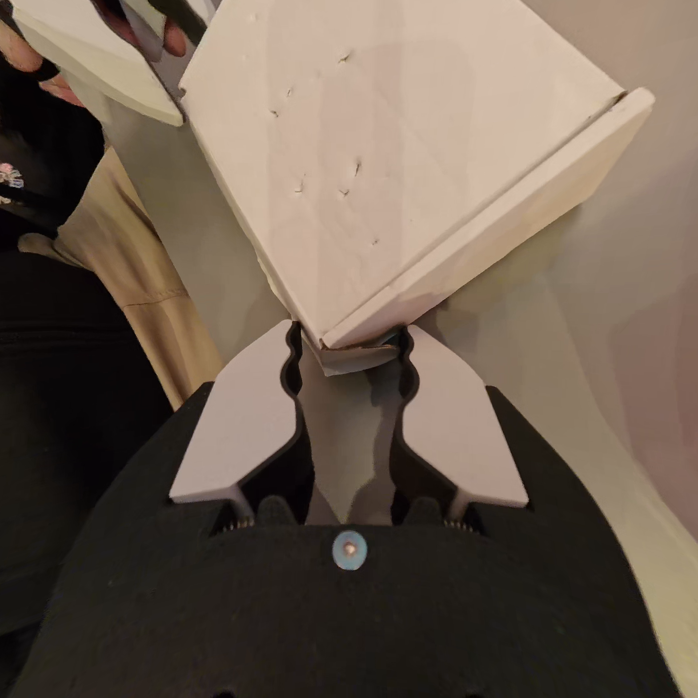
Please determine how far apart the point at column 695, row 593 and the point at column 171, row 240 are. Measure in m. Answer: Approx. 0.343 m.
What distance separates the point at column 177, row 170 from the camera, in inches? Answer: Approx. 9.0 in.
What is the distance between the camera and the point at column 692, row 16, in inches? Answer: Approx. 4.0 in.
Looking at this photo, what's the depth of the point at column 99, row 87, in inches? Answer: Approx. 5.0 in.
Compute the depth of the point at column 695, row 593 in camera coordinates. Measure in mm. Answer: Approx. 105 mm.
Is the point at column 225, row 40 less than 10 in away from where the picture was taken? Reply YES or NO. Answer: YES.
